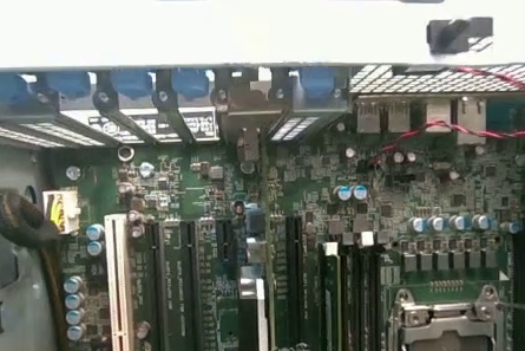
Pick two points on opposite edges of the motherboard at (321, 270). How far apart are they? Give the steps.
Physical size ≈ 27.6 cm
Endpoints: (62, 270), (514, 271)
Size in the image = √((514 - 62)² + (271 - 270)²) = 452 px
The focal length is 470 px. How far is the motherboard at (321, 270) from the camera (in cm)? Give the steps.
Depth = focal length · physical size / size in the image = 470 · 27.6 / 452 = 28.7 cm
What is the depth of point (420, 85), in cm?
22.5
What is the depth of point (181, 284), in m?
0.275
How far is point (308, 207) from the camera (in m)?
0.278
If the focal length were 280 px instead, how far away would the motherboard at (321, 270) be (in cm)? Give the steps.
Depth = focal length · physical size / size in the image = 280 · 27.6 / 452 = 17.1 cm
